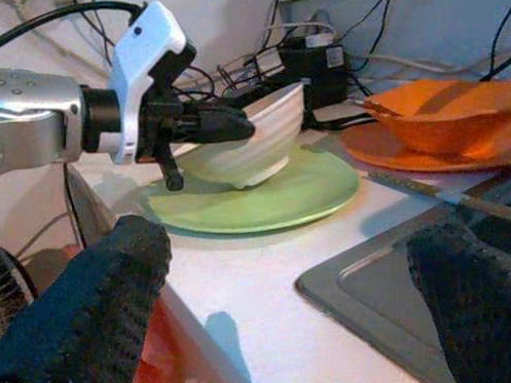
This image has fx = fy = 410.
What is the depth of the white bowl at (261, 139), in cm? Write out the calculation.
Physical span ≈ 11.7 cm
Edge pixels: (207, 180), (304, 108)
Apparent span = √((304 − 207)² + (180 − 108)²) = 121 px
Depth = focal length × physical span ÷ apparent span = 410 × 11.7 ÷ 121 = 39.6 cm
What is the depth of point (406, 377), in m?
0.202
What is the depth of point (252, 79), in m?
0.920
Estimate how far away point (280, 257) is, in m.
0.321
